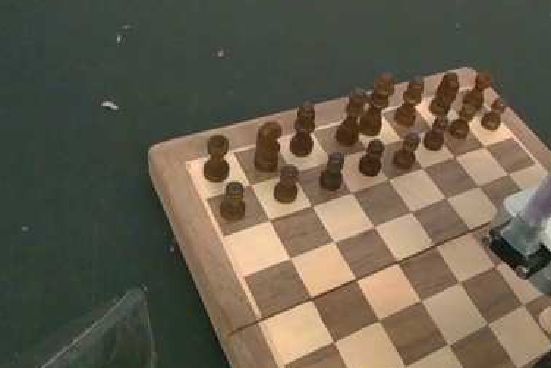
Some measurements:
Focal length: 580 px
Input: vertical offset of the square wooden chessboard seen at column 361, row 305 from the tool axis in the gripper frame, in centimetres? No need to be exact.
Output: 17 centimetres down
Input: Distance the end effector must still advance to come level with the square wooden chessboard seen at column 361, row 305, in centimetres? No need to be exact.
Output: roughly 19 centimetres
